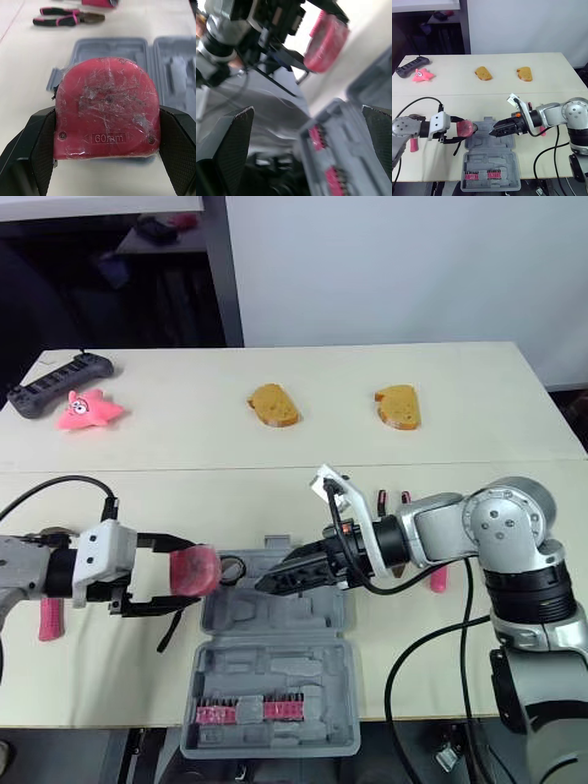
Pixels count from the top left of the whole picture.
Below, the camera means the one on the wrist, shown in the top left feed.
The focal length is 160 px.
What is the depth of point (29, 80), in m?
0.279
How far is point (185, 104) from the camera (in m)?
0.206
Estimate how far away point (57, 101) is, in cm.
9.1
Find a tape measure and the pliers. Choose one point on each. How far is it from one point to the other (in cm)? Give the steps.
Tape measure: at (108, 108), depth ≈ 8.5 cm
Pliers: at (69, 18), depth ≈ 32.8 cm
Gap across the image ≈ 17.7 cm
Depth gap = 32.8 − 8.5 = 24.3 cm
Distance = √(gap across the image² + depth gap²) = √(17.7² + 24.3²) = 30.1 cm
